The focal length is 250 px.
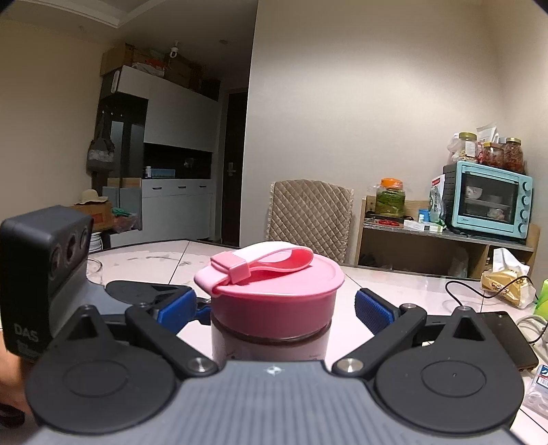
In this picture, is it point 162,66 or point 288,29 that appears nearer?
point 288,29

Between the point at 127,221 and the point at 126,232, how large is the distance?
10.2 cm

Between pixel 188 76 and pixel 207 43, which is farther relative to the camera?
pixel 188 76

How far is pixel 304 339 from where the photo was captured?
0.131 meters

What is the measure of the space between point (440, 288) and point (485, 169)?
0.715m

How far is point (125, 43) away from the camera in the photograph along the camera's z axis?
1.477 m

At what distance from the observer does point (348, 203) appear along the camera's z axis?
117.5cm

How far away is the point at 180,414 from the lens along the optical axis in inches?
1.57

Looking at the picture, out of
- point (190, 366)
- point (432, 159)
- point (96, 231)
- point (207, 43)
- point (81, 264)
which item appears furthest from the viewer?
point (207, 43)

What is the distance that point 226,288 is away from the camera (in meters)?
0.126

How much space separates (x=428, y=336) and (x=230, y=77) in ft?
11.274

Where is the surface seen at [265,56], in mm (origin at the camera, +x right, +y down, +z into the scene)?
(-60, -1085, 1319)

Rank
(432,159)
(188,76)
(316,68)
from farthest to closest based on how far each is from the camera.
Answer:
(188,76) → (316,68) → (432,159)

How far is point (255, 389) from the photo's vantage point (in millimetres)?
49

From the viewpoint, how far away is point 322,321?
13.3cm

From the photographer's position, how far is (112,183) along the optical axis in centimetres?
220.7

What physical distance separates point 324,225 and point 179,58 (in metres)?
2.377

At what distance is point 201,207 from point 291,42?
2158mm

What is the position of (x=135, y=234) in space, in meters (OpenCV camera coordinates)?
(-1.277, 0.033, 2.077)

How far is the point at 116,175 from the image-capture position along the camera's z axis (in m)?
2.137

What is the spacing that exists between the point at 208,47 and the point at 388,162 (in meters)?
2.132

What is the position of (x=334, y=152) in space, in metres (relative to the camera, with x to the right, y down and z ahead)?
(0.312, -0.413, 1.278)
